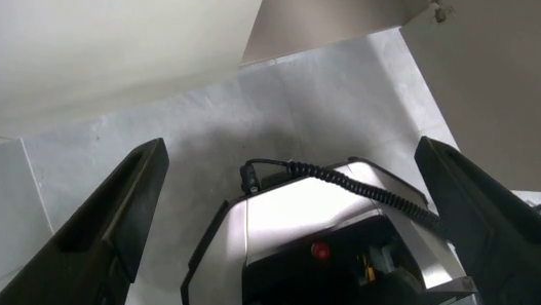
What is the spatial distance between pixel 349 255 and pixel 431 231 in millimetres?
157

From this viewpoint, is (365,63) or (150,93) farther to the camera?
(365,63)

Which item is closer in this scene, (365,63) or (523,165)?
(523,165)

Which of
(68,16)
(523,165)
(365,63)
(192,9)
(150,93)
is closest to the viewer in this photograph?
(68,16)

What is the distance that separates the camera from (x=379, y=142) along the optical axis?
0.83 metres

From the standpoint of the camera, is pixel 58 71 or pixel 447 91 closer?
pixel 58 71

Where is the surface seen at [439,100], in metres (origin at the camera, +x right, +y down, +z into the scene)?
(0.372, -0.114, 0.734)

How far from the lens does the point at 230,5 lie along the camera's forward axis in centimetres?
33.4

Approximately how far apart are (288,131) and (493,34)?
16.50 inches

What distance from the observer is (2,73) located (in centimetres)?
28.8

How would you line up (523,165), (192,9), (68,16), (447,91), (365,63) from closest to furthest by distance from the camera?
(68,16)
(192,9)
(523,165)
(447,91)
(365,63)

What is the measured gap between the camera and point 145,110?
698 millimetres

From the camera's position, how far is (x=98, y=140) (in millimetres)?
678

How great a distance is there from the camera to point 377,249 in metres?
0.60

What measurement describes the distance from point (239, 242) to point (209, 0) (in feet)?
1.13

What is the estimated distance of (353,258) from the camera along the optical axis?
0.56 meters

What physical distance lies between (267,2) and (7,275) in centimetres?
63.3

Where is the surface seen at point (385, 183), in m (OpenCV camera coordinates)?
(0.196, 0.053, 0.567)

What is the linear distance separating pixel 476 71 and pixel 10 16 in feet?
2.23

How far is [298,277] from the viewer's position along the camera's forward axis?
1.765 ft

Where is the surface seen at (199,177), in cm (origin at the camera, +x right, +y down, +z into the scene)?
(-15.3, 5.4, 72.4)

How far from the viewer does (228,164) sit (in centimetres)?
73.7

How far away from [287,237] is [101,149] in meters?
0.43
